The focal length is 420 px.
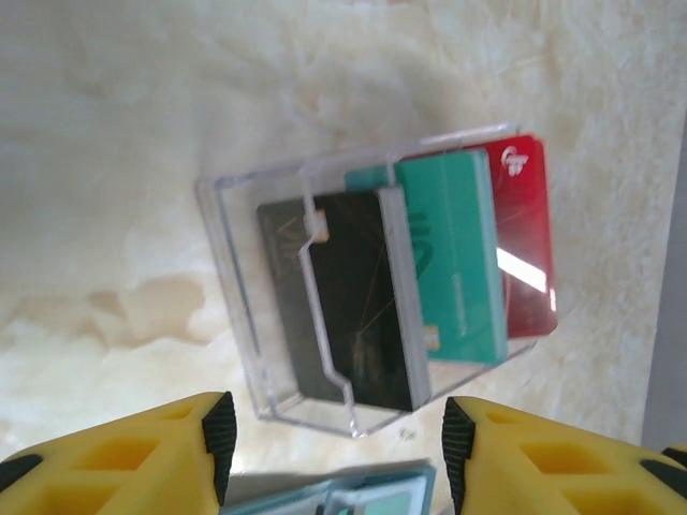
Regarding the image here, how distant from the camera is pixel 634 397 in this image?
48.4 cm

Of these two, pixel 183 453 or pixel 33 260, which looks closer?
pixel 183 453

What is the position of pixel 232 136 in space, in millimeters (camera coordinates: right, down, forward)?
(-41, -49, 166)

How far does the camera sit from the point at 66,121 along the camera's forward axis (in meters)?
0.132

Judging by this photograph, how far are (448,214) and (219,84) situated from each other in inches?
3.96

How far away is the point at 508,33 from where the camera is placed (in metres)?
0.275

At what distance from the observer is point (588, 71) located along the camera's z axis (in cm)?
35.0

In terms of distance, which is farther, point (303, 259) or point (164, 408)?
point (303, 259)

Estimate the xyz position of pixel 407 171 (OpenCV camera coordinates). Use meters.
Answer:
(0.028, -0.035, 0.164)

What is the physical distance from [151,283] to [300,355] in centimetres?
6.7

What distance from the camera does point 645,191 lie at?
0.456m

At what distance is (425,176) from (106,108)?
0.374 feet

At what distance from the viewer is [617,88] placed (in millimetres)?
390

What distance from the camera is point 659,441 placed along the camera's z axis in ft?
1.717

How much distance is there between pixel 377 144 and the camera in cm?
21.3

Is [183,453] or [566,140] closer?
[183,453]

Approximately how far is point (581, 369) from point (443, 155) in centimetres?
32.8

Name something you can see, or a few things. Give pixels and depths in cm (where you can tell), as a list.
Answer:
- red card (526, 247): 17.6 cm
- teal-green card (462, 268): 16.4 cm
- clear plastic tray (231, 279)
- dark card (354, 300): 15.4 cm
